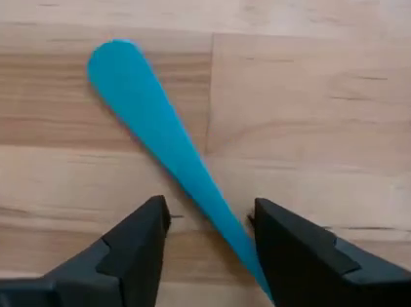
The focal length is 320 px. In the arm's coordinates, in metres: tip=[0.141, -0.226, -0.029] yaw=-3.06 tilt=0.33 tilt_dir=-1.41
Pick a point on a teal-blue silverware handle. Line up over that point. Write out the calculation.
Teal-blue silverware handle: pixel (148, 107)
Spot straight below the gripper: (213, 209)
Gap right in the picture ≈ -0.022 m
Gap up in the picture ≈ 0.034 m
Picture right, in the arm's axes = (cos(yaw), sin(yaw)) = (cos(-3.06), sin(-3.06)) = (-0.997, -0.082)
Picture up, in the arm's axes = (-sin(yaw), cos(yaw)) = (0.082, -0.997)
Move = gap right × picture right + gap up × picture up = -0.022 × (-0.997, -0.082) + 0.034 × (0.082, -0.997) = (0.025, -0.032) m
Goal = tip + move = (0.141, -0.226) + (0.025, -0.032) = (0.166, -0.258) m
Distance to move = √(0.025² + (-0.032)²) = 0.041 m
Already lined up (within 0.02 m)? 0.041 ≥ 0.02, so no
